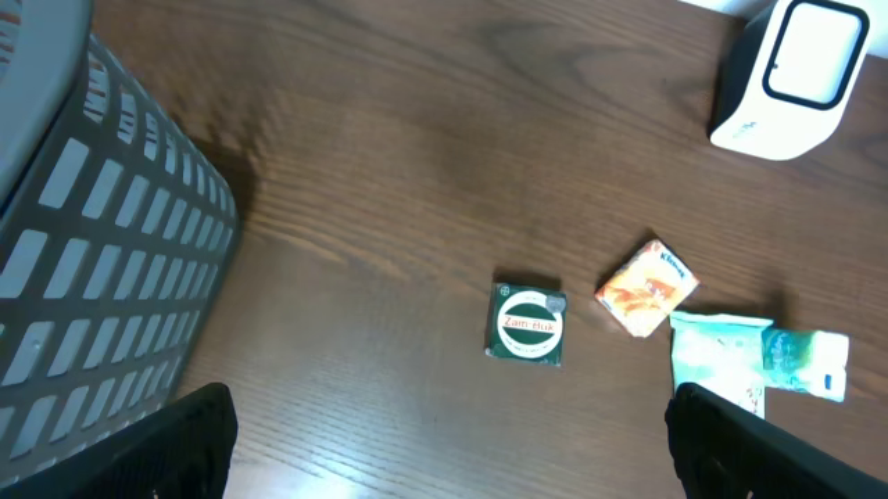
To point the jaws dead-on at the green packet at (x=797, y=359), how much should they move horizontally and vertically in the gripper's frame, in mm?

281 mm to the right and 164 mm down

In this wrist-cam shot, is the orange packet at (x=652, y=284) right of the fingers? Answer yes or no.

yes

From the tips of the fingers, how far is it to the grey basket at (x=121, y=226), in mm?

203 mm

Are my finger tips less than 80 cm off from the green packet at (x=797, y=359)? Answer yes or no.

yes

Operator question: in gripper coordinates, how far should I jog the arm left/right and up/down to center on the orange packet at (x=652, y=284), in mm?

179 mm to the right and 126 mm down

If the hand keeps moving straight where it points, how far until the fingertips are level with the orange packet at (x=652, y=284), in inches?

10.5 in

